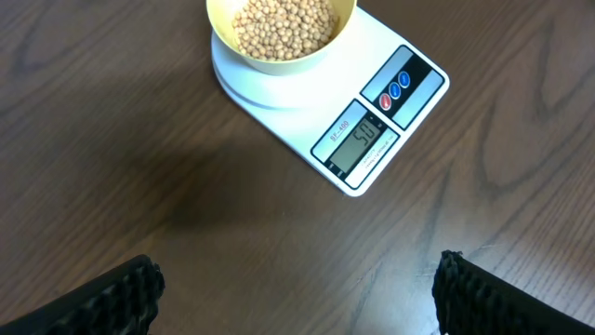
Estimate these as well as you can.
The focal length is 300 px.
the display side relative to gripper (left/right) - Right
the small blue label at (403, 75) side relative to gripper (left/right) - Right
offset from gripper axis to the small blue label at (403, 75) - Right by 10.0 centimetres, then up by 2.5 centimetres
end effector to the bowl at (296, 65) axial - 17.7 centimetres
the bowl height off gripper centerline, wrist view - Up by 4.0 centimetres
